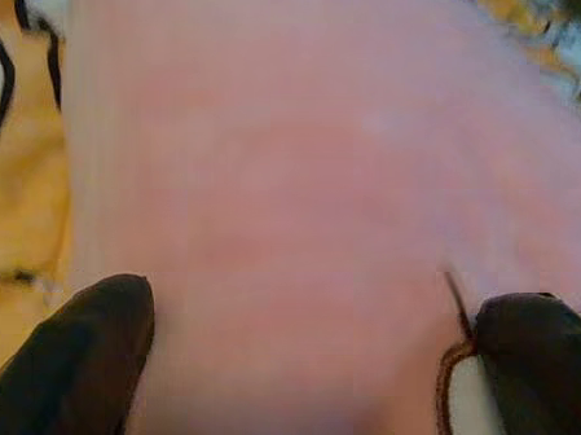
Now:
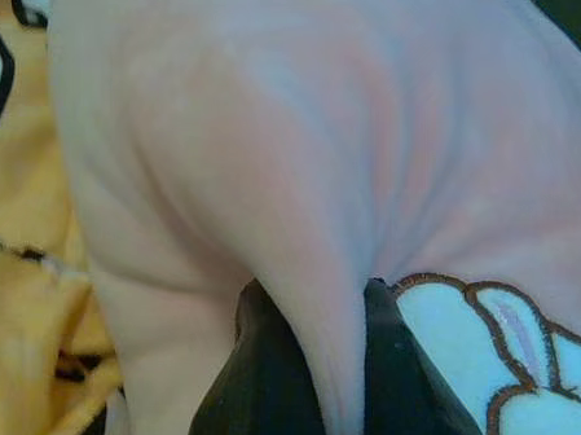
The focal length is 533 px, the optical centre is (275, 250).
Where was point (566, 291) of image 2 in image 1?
hidden
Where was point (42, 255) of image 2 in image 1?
[32, 276]
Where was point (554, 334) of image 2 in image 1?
hidden
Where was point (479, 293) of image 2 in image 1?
hidden
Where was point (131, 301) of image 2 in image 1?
hidden
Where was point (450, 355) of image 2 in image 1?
hidden
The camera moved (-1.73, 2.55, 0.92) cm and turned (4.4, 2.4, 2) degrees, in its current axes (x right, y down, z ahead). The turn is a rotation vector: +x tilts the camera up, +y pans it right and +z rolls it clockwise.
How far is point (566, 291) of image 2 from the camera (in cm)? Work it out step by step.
Same point in image 1: hidden, so can't triangulate
Estimated depth ≈ 12.5 cm
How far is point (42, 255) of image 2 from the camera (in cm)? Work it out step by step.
Same point in image 1: (32, 276)
Lens distortion: small
Without the rotation = (32, 276) rotated by (-4.4, -2.4, -2) degrees = (4, 327)
Shift in y = 327 − 255 = 72 px
Pixels from centre = 327 − 250 = 77 px
Depth = (focal length × move down − pixels from centre × move ahead) ÷ shift = (533 × 2.55 − 77 × 0.92) ÷ 72 = (1359.15 − 70.84) ÷ 72 = 1288.31 ÷ 72 = 17.9 cm
